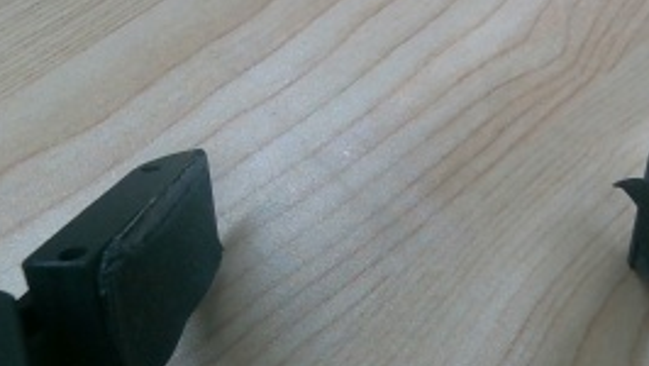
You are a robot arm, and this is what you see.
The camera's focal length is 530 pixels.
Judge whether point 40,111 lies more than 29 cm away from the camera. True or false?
false
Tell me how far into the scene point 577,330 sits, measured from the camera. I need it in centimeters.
~9.1 cm
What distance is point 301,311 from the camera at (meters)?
~0.098 m
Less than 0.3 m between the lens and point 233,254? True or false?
true
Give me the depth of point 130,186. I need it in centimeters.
~8.2 cm
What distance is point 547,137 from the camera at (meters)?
~0.108 m
